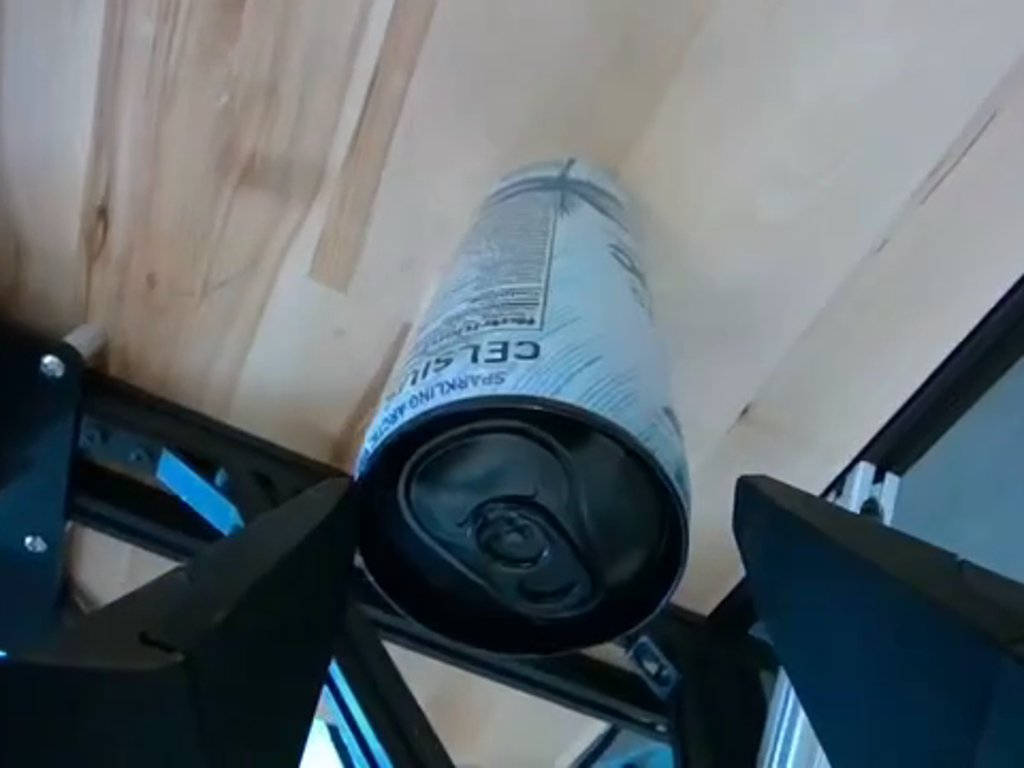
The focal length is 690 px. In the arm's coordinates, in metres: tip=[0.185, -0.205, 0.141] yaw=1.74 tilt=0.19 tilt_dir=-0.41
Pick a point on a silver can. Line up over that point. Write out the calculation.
Silver can: at (538, 406)
Going straight down, the gripper lands at: (552, 510)
Gap right in the picture ≈ -0.003 m
Gap up in the picture ≈ 0.020 m
Picture right, in the arm's axes = (cos(yaw), sin(yaw)) = (cos(1.74), sin(1.74)) = (-0.168, 0.986)
Picture up, in the arm's axes = (-sin(yaw), cos(yaw)) = (-0.986, -0.168)
Move = gap right · picture right + gap up · picture up = -0.003 · (-0.168, 0.986) + 0.020 · (-0.986, -0.168) = (-0.019, -0.006) m
Target = tip + move = (0.185, -0.205) + (-0.019, -0.006) = (0.166, -0.211) m
Length of the move = √((-0.019)² + (-0.006)²) = 0.01992 m
Lined up before moving (within 0.02 m)? 0.01992 < 0.02, so yes
